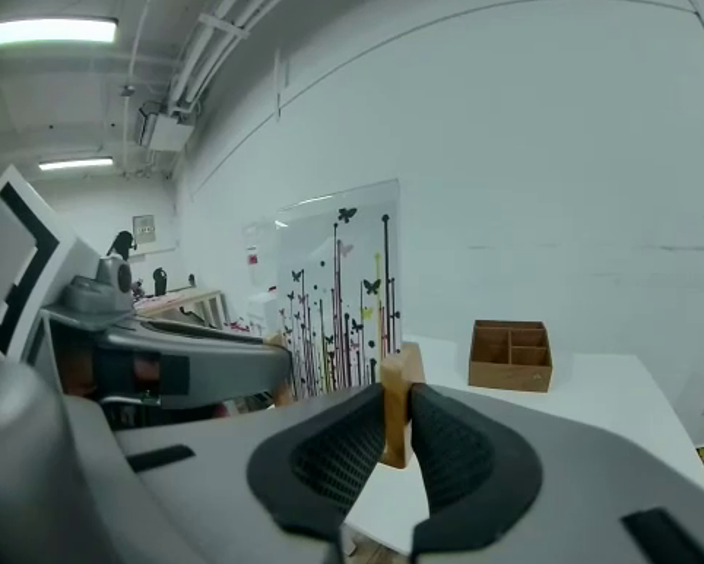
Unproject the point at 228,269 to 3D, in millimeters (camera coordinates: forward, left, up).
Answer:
(2350, 1353, 126)

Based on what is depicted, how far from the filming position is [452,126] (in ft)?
2.27

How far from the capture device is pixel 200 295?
7.775ft

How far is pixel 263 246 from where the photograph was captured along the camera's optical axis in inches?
54.00

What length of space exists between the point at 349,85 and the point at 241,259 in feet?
5.61

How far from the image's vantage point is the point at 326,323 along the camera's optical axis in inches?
4.70

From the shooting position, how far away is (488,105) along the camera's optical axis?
58.1cm

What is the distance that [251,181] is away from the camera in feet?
5.59

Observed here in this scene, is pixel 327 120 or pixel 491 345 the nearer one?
pixel 491 345

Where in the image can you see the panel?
(338, 287)

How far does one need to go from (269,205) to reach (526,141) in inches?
62.82

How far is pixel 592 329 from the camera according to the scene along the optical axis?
50.4cm

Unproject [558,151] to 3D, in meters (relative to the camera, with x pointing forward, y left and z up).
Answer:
(0.471, -0.679, 0.451)

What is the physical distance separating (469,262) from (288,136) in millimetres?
1373

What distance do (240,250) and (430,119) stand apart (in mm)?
1931

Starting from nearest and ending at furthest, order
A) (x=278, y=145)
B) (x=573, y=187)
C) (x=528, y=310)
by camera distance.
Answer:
(x=573, y=187), (x=528, y=310), (x=278, y=145)

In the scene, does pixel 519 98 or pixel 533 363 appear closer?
pixel 533 363

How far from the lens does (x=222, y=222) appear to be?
2.25 m
